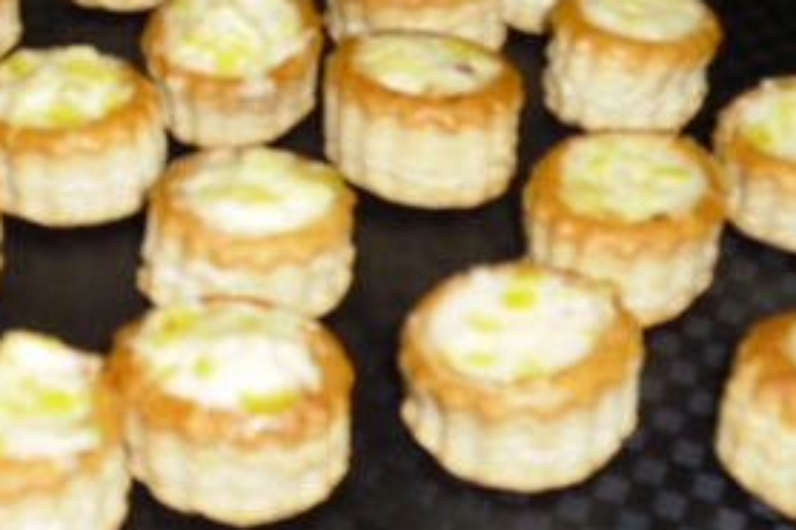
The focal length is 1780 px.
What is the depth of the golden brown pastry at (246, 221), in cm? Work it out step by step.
Opposite edges: (141, 245), (354, 245)
Physical size ≈ 5.0 cm
Size in the image = 354 - 141 = 213 px
Depth = focal length * physical size / size in the image = 1780 * 5.0 / 213 = 41.8 cm
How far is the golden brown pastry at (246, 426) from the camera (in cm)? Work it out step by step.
Opposite edges: (108, 369), (353, 369)
Physical size ≈ 4.7 cm
Size in the image = 353 - 108 = 245 px
Depth = focal length * physical size / size in the image = 1780 * 4.7 / 245 = 34.1 cm
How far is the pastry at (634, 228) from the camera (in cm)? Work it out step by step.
Opposite edges: (523, 226), (722, 226)
Physical size ≈ 4.4 cm
Size in the image = 722 - 523 = 199 px
Depth = focal length * physical size / size in the image = 1780 * 4.4 / 199 = 39.4 cm
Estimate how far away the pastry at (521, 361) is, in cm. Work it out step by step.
Opposite edges: (397, 356), (643, 356)
Physical size ≈ 5.0 cm
Size in the image = 643 - 397 = 246 px
Depth = focal length * physical size / size in the image = 1780 * 5.0 / 246 = 36.2 cm
